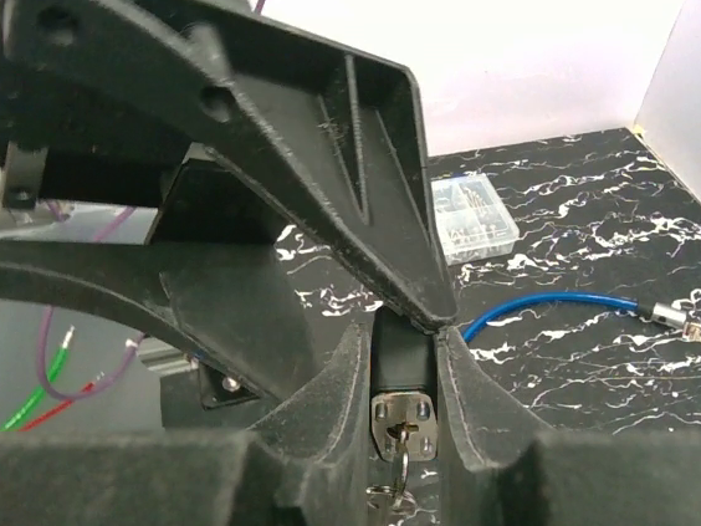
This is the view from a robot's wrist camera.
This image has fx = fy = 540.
How much distance separates the camera from the spot at x=567, y=403? Tell me briefly.
Somewhere near 0.594 m.
Compute the depth of the spot at x=239, y=215 in camera coordinates. Tell me briefly.
Looks like 0.205 m.
i need the depth for the spot at x=615, y=258
Tell me briefly.
0.740 m from the camera.
How far is the spot at x=395, y=359 away from the spot at x=124, y=361? Tell me briefly.
Looks like 0.591 m.
Quick sanity check: the spot at x=6, y=9 more than 0.22 m out from the camera?
no
Which is nearer to us in this shot, the spot at x=395, y=359 or the spot at x=520, y=342? Tell me briefly.
The spot at x=395, y=359 is nearer.
Range to the spot at x=124, y=361? Tell me briefly.
Looks like 0.654 m.
